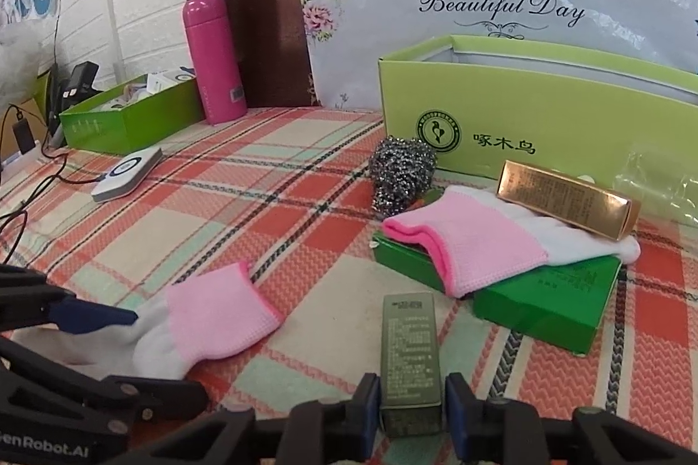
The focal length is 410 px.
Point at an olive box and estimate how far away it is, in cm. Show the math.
Pixel: (412, 361)
Edges: (380, 366), (439, 365)
Span in the image = √((439 − 380)² + (366 − 365)²) = 59 px
Actual span ≈ 2.0 cm
Distance = focal length × actual span / span in the image = 410 × 2.0 / 59 = 13.9 cm
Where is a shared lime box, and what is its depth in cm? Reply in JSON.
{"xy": [566, 124], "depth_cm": 25.0}
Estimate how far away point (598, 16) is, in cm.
31.0
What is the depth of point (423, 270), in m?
0.214
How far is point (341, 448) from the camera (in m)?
0.092
